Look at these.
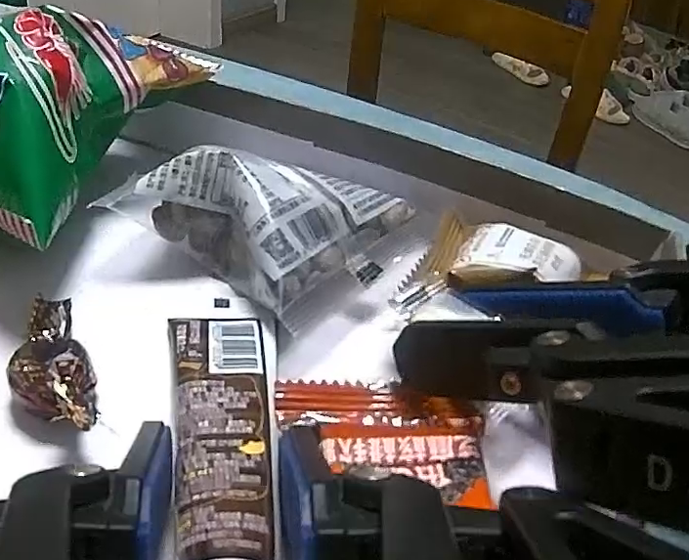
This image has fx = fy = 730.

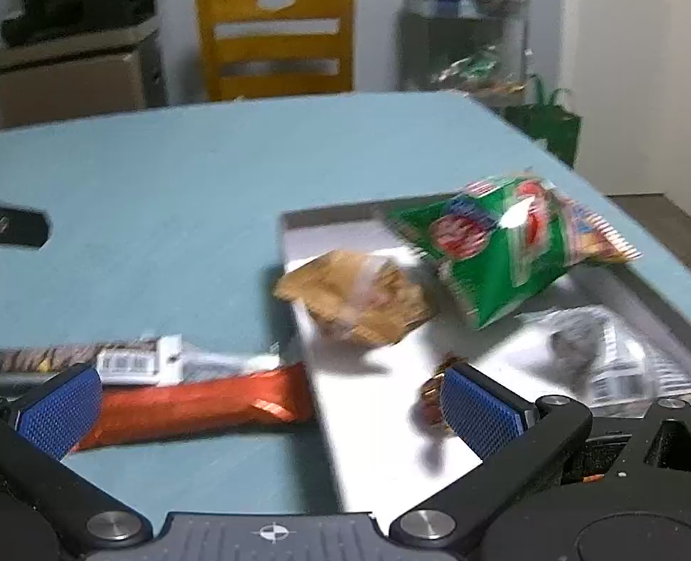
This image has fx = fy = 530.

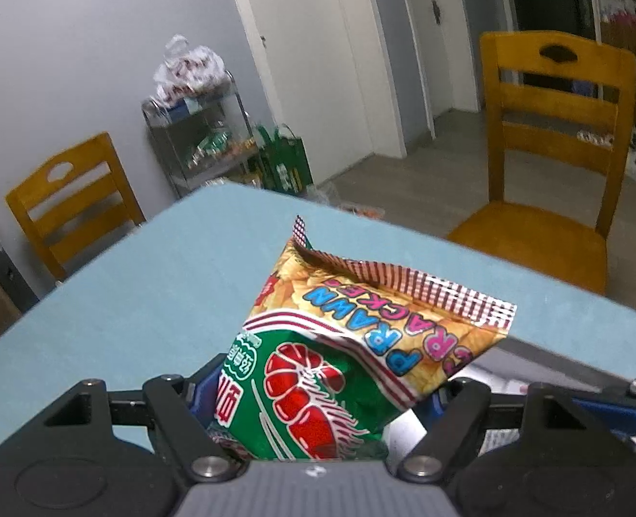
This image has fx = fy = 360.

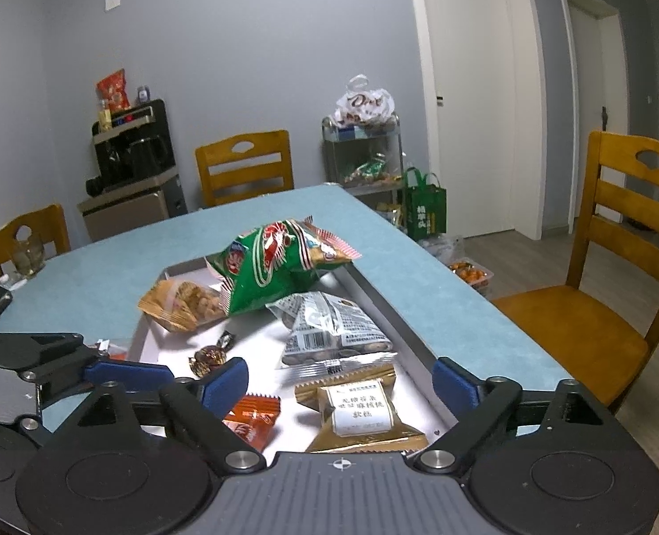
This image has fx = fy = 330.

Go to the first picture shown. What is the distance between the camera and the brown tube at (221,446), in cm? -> 16.0 cm
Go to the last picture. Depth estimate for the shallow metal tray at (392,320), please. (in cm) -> 21.0 cm
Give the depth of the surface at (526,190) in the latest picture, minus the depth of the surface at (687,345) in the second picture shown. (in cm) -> 173.7 cm
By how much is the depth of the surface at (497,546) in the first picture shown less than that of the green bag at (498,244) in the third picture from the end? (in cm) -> 16.2 cm
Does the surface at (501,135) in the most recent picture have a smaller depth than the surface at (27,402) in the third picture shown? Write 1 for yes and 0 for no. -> 0
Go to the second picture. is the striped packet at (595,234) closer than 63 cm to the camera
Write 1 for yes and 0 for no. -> 1
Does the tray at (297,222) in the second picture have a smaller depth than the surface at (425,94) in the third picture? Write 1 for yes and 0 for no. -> 1
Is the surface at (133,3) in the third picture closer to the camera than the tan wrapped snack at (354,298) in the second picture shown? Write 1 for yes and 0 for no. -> 0
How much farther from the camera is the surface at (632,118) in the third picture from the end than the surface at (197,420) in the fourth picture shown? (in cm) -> 181.3 cm
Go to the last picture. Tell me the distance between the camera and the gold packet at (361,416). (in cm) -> 14.2 cm
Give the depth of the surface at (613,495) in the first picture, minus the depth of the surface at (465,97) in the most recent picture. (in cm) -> -155.1 cm
